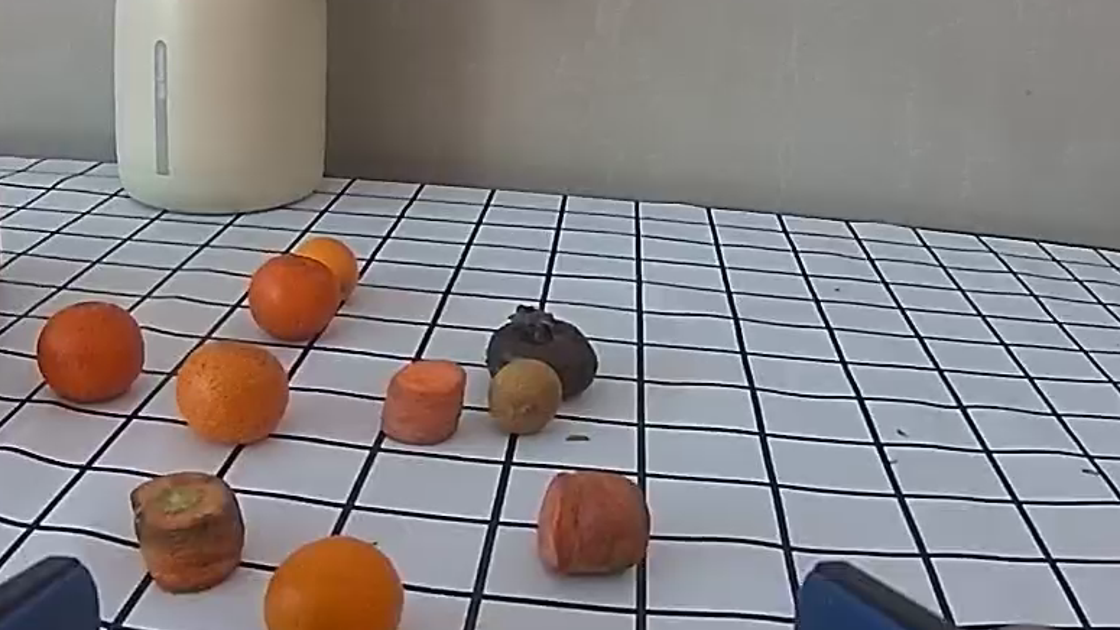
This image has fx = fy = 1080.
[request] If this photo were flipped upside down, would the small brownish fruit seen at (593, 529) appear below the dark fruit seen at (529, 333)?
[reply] No
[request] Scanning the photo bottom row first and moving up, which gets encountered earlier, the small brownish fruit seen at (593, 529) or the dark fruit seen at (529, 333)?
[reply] The small brownish fruit
